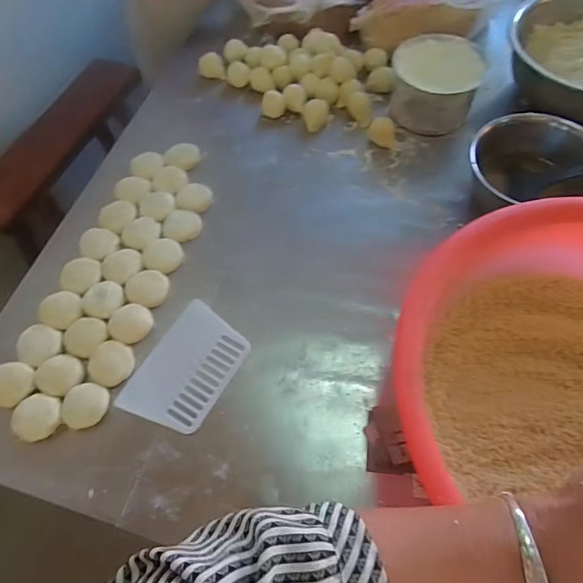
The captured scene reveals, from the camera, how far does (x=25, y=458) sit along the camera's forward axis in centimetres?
52.0

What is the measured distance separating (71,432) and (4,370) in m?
0.12

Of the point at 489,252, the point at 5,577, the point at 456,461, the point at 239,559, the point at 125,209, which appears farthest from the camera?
the point at 5,577

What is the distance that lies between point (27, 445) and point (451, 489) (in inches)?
19.04

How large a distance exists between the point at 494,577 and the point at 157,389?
42.1 cm

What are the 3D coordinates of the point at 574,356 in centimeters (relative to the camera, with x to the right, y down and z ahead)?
(33.8, 7.7, 52.0)

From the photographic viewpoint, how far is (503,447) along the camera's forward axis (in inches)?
18.44

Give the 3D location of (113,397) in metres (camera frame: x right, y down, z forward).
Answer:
(-0.226, 0.135, 0.553)

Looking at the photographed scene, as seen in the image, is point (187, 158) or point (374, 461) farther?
point (187, 158)

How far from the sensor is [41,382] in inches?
21.87

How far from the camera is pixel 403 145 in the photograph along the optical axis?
747mm

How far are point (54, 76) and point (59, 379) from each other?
1107 mm

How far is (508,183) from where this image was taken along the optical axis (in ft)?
2.22

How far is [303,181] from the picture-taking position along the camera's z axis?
724 mm

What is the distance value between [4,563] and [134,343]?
1.17 m

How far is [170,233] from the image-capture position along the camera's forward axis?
661mm

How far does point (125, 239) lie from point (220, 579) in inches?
20.40

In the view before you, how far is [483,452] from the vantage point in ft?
1.53

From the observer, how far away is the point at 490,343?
0.52 meters

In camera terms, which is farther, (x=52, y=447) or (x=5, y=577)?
(x=5, y=577)

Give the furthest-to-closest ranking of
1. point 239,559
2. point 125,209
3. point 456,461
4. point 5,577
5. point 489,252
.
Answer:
1. point 5,577
2. point 125,209
3. point 489,252
4. point 456,461
5. point 239,559

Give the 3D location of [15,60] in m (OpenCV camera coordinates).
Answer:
(-0.737, -0.618, 1.165)

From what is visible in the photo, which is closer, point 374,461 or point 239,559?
point 239,559
